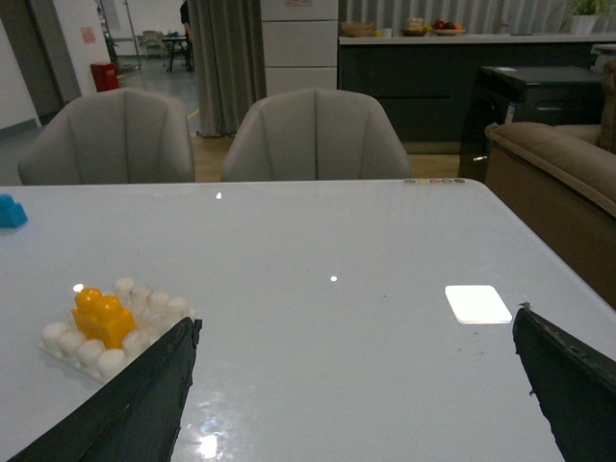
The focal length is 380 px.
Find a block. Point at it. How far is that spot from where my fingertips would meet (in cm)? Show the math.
Where the fingertips would meet: pixel (338, 321), depth ≈ 10.0 cm
Block: pixel (13, 217), depth ≈ 70.0 cm
Forward = object depth - fingertip depth = 70.0 - 10.0 = 60.0 cm
Right of the fingertips ≈ -55.1 cm
Down from the fingertips ≈ -5.7 cm
Distance = √(forward² + right² + down²) = √(60.0² + (-55.1)² + (-5.7)²) = 81.7 cm
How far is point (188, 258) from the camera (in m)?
0.614
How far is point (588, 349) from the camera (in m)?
0.080
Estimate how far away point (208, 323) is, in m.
0.481
